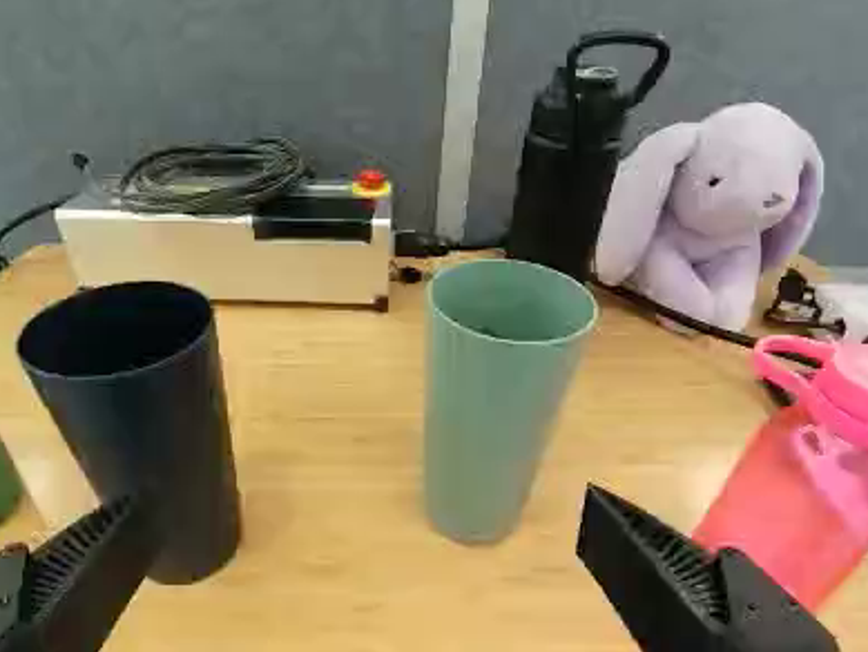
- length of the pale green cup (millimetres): 173
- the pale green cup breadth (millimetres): 72
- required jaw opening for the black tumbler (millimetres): 78
